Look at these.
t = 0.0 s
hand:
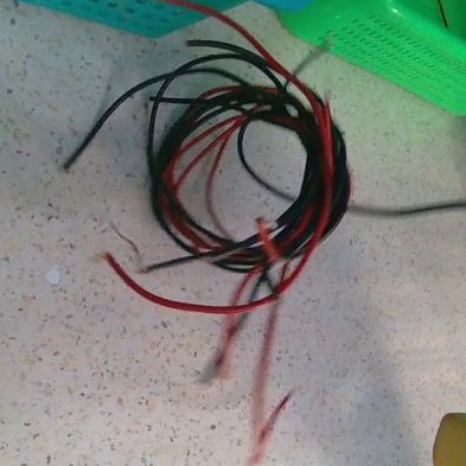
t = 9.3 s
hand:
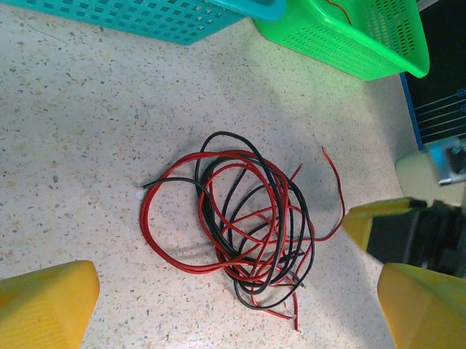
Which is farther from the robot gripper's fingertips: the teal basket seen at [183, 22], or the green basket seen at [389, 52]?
The green basket.
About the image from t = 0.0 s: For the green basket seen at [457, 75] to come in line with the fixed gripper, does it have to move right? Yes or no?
No.
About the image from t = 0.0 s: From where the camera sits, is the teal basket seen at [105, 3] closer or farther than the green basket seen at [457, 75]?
Closer.
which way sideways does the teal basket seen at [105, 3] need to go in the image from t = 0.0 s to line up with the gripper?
Right.
